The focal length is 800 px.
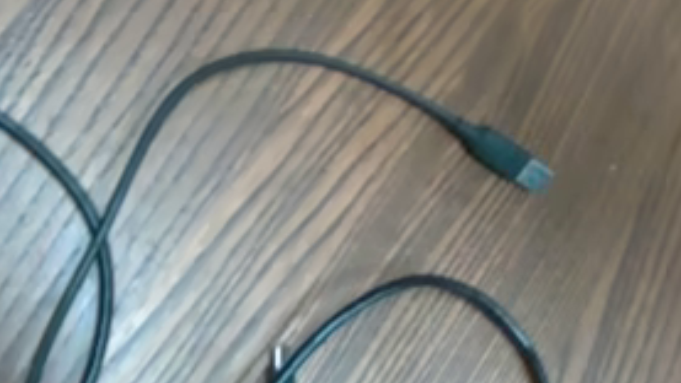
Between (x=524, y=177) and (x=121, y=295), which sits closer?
(x=121, y=295)

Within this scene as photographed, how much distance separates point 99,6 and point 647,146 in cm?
26.2

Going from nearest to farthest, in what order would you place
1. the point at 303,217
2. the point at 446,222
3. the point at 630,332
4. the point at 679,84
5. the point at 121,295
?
1. the point at 121,295
2. the point at 303,217
3. the point at 446,222
4. the point at 630,332
5. the point at 679,84

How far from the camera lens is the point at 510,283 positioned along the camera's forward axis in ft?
1.143

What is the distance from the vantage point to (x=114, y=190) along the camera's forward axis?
0.293 metres

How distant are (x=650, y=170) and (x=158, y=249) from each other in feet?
0.789

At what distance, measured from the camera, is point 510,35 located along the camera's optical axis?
0.373 m

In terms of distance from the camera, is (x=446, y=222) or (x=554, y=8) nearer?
(x=446, y=222)

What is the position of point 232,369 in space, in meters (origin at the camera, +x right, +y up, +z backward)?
(-0.040, -0.067, -0.298)

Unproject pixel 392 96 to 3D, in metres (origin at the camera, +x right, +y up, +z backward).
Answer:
(0.022, 0.040, -0.344)

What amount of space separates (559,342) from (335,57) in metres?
0.159

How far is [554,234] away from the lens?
0.362m

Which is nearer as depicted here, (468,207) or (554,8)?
(468,207)

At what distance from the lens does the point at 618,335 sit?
36.5 cm

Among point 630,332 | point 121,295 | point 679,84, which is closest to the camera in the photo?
point 121,295

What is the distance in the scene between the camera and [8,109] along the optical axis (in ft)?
0.939

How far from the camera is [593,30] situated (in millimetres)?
392

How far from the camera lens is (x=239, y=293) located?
0.998 feet

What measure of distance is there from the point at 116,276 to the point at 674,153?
0.902 feet

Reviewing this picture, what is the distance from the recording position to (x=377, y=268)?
327 millimetres

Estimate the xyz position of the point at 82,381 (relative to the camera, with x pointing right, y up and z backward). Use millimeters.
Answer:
(-89, -66, -273)

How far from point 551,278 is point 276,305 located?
0.129 metres

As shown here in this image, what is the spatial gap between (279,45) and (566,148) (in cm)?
14.4
